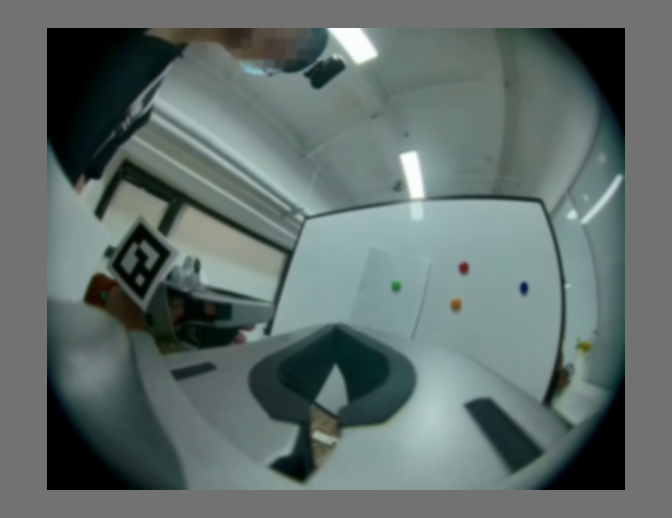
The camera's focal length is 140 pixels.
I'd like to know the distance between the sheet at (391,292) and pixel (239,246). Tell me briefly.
roughly 6.5 ft

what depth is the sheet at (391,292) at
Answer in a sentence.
That's 1.4 ft.

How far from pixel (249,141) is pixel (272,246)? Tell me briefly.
Around 5.1 ft, point to point.

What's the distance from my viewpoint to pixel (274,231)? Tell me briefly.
5.8 ft or so.

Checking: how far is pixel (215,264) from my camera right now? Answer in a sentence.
Pixel (215,264) sits about 4.6 ft away.

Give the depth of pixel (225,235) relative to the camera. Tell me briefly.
Looks like 5.0 ft.

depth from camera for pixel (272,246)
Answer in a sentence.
The depth is 6.7 ft.

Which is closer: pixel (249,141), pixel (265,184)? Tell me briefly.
Pixel (265,184), it seems.

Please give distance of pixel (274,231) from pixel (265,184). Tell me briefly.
Around 2.5 ft.

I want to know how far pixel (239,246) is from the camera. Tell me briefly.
5.4 ft.

